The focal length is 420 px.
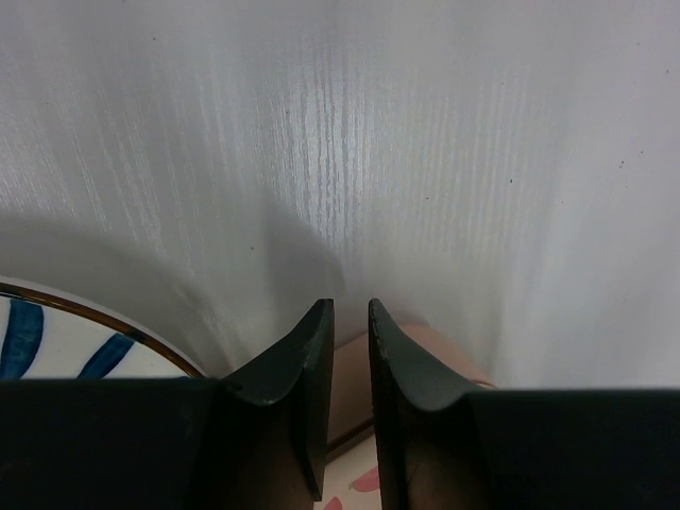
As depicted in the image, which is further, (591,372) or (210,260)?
(591,372)

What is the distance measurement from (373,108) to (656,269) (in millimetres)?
208

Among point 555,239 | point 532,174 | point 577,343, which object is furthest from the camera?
point 577,343

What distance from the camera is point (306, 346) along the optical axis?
0.099 metres

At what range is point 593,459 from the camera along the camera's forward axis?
30 mm

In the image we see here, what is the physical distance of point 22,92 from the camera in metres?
0.099

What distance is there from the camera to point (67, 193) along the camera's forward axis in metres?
0.111

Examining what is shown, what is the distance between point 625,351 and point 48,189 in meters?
0.315

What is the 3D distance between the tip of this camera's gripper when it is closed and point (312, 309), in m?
0.020

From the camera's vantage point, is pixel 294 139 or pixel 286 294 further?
pixel 286 294

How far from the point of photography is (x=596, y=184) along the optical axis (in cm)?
18.9

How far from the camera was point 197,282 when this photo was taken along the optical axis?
136mm

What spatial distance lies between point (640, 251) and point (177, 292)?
234 millimetres

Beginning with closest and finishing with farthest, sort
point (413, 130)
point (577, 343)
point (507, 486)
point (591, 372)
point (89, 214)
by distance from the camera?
point (507, 486), point (89, 214), point (413, 130), point (577, 343), point (591, 372)

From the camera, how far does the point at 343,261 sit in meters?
0.155

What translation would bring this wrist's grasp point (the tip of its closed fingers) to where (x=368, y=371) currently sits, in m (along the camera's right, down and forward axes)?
(0.008, 0.025, 0.010)

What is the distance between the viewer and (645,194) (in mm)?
205

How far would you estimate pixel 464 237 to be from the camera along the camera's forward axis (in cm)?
17.2

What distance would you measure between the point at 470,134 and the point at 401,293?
68 mm

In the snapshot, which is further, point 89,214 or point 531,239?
point 531,239

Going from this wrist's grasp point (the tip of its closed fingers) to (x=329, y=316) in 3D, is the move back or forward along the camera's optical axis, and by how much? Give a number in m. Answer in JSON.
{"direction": "back", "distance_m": 0.019}

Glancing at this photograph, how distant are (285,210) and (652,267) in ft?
0.727

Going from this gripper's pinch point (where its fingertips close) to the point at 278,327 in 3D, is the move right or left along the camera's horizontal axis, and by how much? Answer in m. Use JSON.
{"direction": "left", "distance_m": 0.026}

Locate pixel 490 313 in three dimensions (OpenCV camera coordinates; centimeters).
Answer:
(7.0, 2.8, 19.9)

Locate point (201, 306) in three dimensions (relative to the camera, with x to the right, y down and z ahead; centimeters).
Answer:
(-4.9, 1.7, 14.1)

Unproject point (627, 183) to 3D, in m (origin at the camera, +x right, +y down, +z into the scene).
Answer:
(0.135, -0.035, 0.196)

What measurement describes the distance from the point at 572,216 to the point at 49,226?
203 mm
